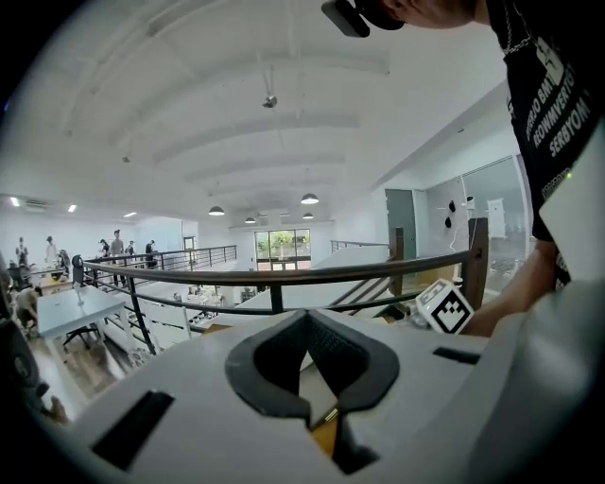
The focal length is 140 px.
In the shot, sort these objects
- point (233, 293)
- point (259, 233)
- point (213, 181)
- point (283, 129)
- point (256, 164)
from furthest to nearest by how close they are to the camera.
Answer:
point (233, 293) → point (259, 233) → point (213, 181) → point (256, 164) → point (283, 129)

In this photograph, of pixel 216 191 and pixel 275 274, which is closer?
pixel 275 274

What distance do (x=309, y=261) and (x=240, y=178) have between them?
4.388 meters

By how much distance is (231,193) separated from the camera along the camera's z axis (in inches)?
212.69

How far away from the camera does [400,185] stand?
3138 mm

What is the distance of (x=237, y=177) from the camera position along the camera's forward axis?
15.006ft

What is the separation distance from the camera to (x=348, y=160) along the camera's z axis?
12.341ft

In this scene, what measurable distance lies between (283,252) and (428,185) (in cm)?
580.9

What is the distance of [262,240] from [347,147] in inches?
194.41

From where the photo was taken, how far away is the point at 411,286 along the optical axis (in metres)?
2.855

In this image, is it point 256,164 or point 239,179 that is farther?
point 239,179

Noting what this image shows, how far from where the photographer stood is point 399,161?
1.650m

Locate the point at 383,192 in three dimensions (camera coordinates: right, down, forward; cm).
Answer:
(202.7, -122.0, 321.9)

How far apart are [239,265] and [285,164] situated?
476.4 centimetres

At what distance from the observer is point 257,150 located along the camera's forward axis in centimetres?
340.2

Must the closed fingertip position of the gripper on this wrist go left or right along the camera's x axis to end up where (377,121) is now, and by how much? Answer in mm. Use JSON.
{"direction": "right", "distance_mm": 1315}

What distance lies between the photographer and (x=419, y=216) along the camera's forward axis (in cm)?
318.9

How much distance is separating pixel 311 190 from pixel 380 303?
18.395 feet

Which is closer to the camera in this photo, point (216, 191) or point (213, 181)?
point (213, 181)

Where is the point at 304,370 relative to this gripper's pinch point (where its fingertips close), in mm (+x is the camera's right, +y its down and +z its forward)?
(0, 382, 276)

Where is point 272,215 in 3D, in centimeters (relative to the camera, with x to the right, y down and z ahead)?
(-126.9, -111.2, 601.4)

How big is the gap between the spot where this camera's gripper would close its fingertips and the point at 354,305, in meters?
0.773

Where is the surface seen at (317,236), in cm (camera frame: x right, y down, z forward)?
(66.0, -18.6, 636.9)

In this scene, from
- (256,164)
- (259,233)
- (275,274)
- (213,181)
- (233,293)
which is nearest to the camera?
(275,274)

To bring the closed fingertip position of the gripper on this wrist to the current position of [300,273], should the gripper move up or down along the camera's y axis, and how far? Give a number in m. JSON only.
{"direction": "down", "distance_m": 0.116}

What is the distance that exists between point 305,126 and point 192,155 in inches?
122.68

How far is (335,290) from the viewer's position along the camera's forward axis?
88.24 inches
